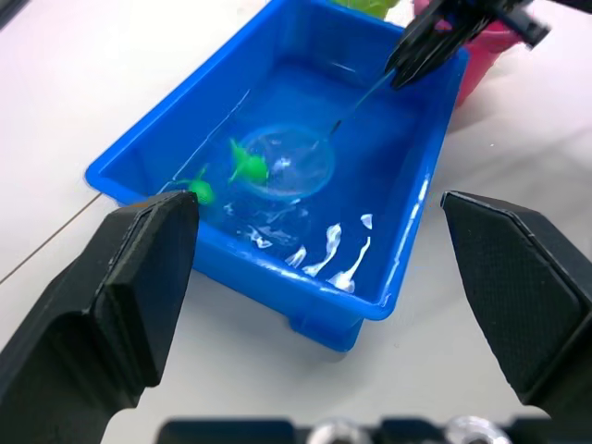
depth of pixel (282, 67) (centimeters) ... 38.7
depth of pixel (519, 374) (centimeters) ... 6.8
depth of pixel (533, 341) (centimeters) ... 6.5
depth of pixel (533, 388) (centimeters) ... 6.5
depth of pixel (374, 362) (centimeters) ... 23.9
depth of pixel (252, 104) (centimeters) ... 34.9
